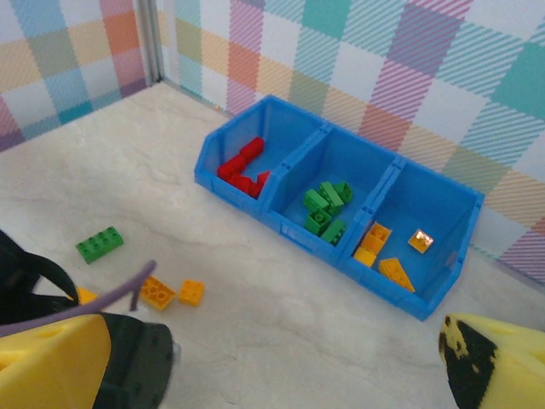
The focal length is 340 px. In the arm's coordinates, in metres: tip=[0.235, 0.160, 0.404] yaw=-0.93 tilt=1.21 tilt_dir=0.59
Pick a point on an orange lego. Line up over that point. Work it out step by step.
Orange lego: at (156, 293)
Where the gripper would land: below the picture
Gap right in the picture ≈ -0.119 m
Gap up in the picture ≈ 0.202 m
Picture right, in the arm's axes = (cos(yaw), sin(yaw)) = (cos(-0.93), sin(-0.93)) = (0.598, -0.802)
Picture up, in the arm's axes = (-sin(yaw), cos(yaw)) = (0.802, 0.598)
Move = gap right * picture right + gap up * picture up = -0.119 * (0.598, -0.802) + 0.202 * (0.802, 0.598) = (0.091, 0.216) m
Goal = tip + move = (0.235, 0.160) + (0.091, 0.216) = (0.326, 0.376) m
Distance to move = sqrt(0.091^2 + 0.216^2) = 0.234 m
Lined up to begin with (within 0.02 m)? 0.234 >= 0.02, so no
